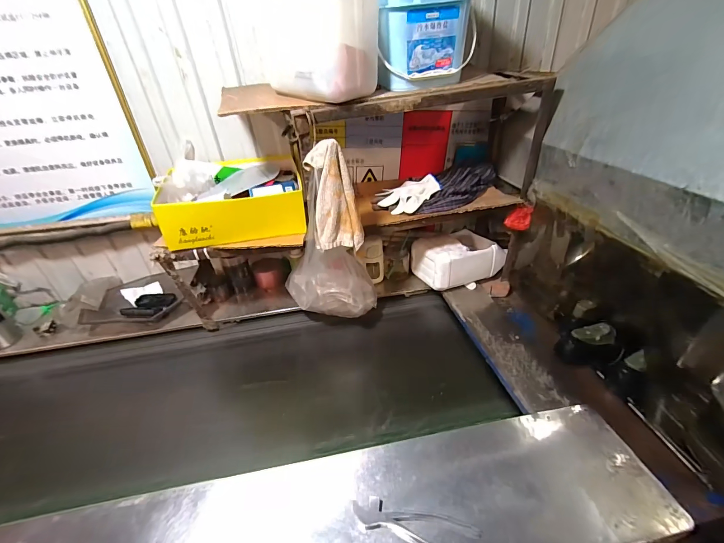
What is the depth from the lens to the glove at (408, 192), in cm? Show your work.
Edge pixels: (376, 205), (436, 179)
Physical span across the line of sight: about 18.1 cm
Span in pixels = sqrt((436 - 376)^2 + (205 - 179)^2) = 65 px
Focal length: about 330 px
Distance = focal length * physical span / span in pixels = 330 * 18.1 / 65 = 91.9 cm
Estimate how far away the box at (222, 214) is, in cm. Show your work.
Edge pixels: (153, 214), (302, 192)
Physical span across the line of sight: about 39.9 cm
Span in pixels = sqrt((302 - 153)^2 + (214 - 192)^2) = 151 px
Distance = focal length * physical span / span in pixels = 330 * 39.9 / 151 = 87.2 cm
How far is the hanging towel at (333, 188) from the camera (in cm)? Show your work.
Edge pixels: (326, 139), (343, 247)
Physical span across the line of sight: about 23.9 cm
Span in pixels = sqrt((343 - 326)^2 + (247 - 139)^2) = 109 px
Distance = focal length * physical span / span in pixels = 330 * 23.9 / 109 = 72.4 cm
